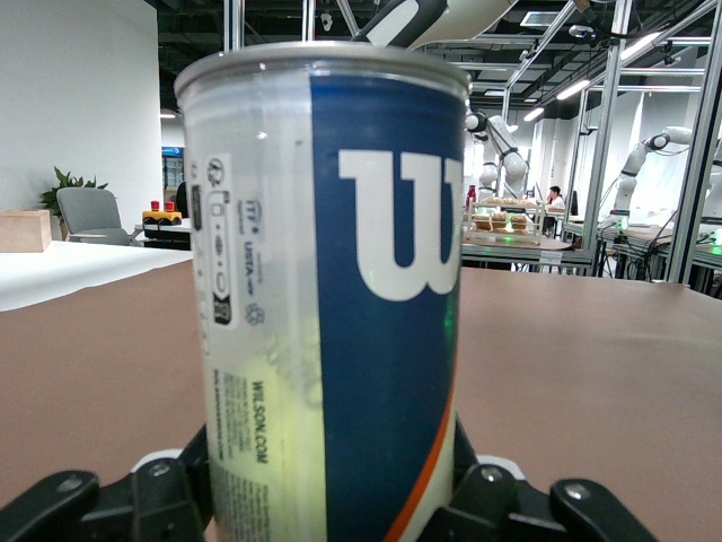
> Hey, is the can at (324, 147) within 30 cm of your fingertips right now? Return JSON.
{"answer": true}
